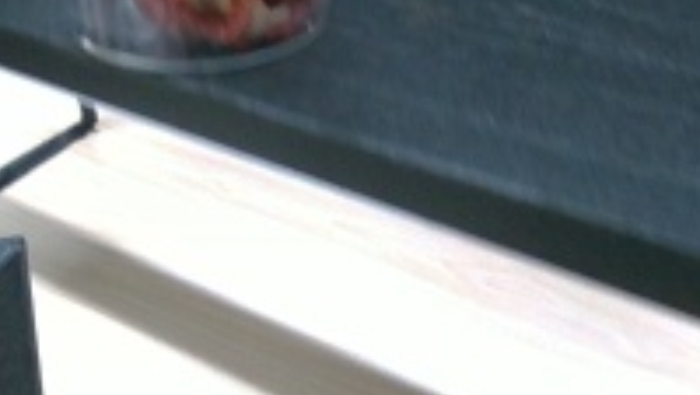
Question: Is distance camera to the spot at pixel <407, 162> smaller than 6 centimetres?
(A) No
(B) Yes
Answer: A

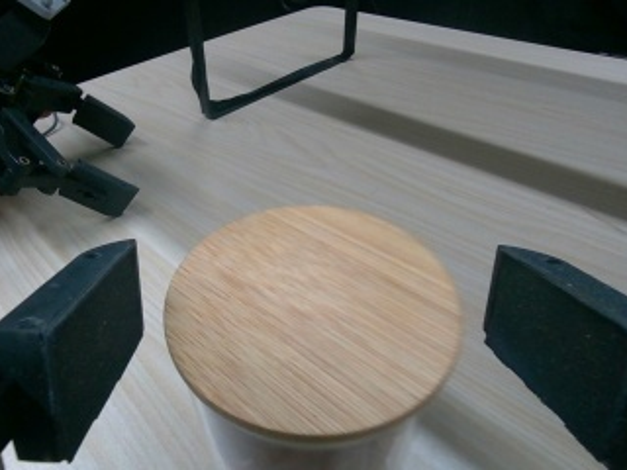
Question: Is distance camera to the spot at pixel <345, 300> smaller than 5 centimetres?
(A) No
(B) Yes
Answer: A

